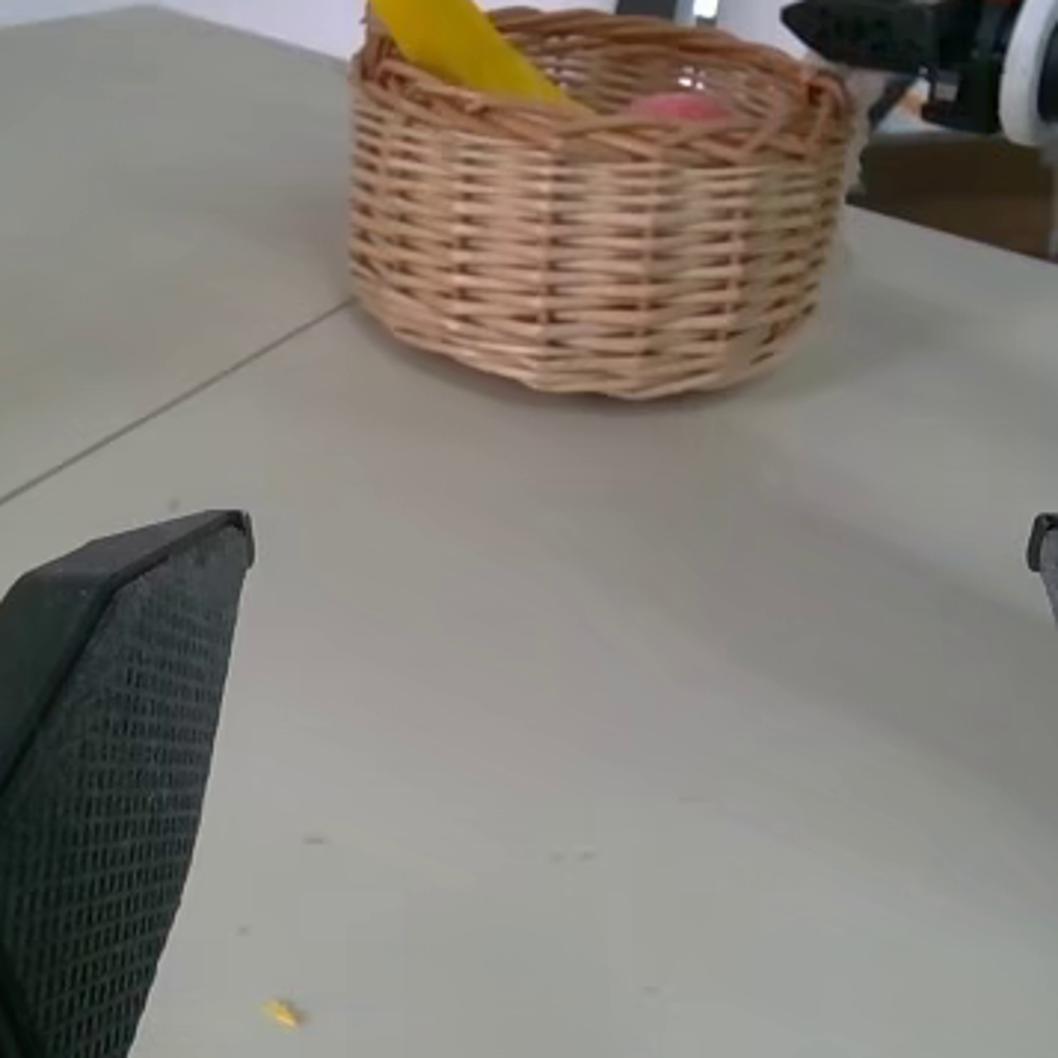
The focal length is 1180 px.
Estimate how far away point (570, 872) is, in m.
0.252
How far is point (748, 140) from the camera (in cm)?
37.9
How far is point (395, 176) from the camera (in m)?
0.405
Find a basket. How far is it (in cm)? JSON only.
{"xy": [591, 200], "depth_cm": 37.2}
